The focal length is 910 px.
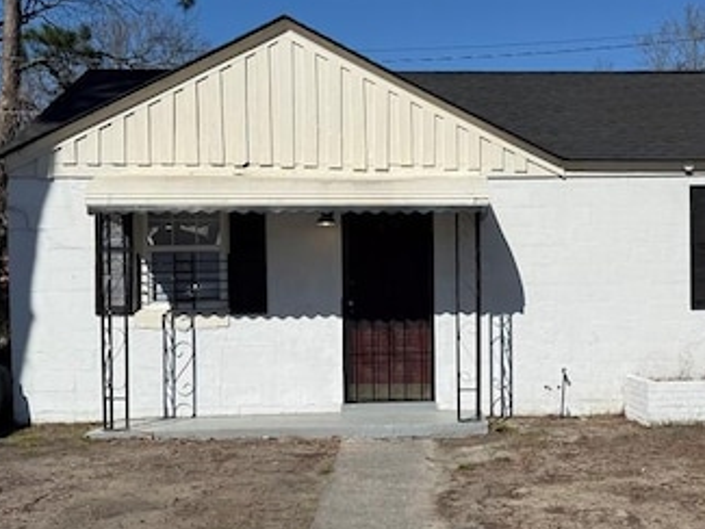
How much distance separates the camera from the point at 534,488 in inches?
263

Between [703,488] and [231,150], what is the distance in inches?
229

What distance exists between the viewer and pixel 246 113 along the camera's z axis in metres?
9.77

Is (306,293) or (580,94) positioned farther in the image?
(580,94)

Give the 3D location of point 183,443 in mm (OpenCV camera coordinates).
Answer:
(-1605, 1723, 8920)

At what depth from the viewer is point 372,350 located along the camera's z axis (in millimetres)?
10088

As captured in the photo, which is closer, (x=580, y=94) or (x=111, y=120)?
(x=111, y=120)

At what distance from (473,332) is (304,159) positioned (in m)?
2.62

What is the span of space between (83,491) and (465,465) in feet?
9.91

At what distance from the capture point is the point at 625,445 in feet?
27.0

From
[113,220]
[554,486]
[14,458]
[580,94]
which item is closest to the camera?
[554,486]

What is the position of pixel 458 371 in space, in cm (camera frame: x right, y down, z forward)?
(113, 113, 952)

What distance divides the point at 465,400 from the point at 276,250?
2.63 meters

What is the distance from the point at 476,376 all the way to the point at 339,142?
2.93 meters

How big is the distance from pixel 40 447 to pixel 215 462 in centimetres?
197

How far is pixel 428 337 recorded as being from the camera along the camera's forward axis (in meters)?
10.1

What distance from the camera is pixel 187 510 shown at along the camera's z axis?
21.0ft

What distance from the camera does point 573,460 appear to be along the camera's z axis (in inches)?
301

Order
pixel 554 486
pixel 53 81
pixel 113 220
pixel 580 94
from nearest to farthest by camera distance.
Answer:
pixel 554 486 < pixel 113 220 < pixel 580 94 < pixel 53 81

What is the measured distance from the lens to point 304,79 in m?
9.78

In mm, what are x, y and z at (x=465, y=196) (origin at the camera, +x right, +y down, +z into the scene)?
(1181, -709, 9443)

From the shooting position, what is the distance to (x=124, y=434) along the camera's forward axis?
29.8 feet
